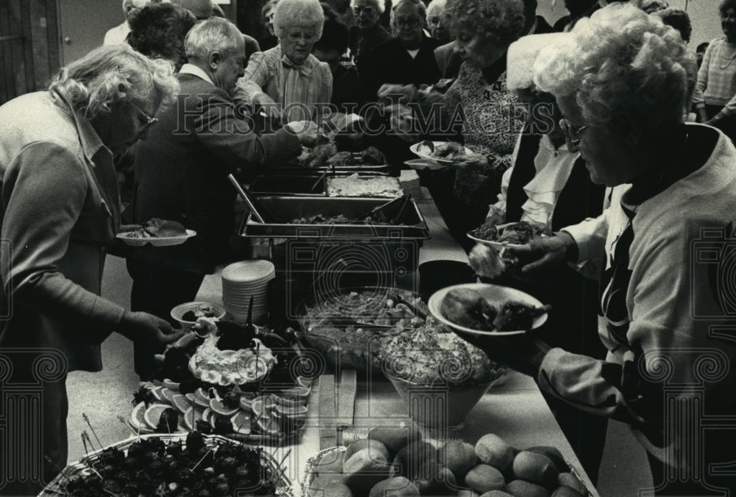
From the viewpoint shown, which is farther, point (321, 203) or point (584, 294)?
point (321, 203)

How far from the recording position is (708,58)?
54.5 inches

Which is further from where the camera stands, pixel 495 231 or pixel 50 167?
pixel 495 231

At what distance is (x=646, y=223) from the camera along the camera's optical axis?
3.46ft

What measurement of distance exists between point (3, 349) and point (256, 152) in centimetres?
108

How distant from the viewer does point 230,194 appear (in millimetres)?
2289

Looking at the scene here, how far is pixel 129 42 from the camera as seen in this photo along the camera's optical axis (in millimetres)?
2108

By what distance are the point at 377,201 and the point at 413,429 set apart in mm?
1093

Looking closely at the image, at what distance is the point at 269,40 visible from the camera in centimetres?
317

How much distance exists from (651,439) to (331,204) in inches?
52.1

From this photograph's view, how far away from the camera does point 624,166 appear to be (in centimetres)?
109

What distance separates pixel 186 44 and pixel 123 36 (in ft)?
1.42

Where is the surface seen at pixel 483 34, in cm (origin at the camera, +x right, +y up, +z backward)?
(38, 70, -222)

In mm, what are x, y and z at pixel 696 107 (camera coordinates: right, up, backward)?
(802, 344, -1669)

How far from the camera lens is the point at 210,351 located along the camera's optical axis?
136 centimetres

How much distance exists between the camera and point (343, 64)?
3079 mm

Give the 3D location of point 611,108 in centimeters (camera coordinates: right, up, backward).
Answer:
(37, 21, -104)

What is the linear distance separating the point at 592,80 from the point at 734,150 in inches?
10.1

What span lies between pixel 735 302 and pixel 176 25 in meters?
1.78

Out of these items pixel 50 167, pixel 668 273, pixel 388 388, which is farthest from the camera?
pixel 388 388

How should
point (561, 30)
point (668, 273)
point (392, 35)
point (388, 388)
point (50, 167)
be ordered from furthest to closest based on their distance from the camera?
1. point (392, 35)
2. point (561, 30)
3. point (388, 388)
4. point (50, 167)
5. point (668, 273)

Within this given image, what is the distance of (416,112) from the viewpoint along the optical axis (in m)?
2.91

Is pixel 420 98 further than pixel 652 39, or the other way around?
pixel 420 98
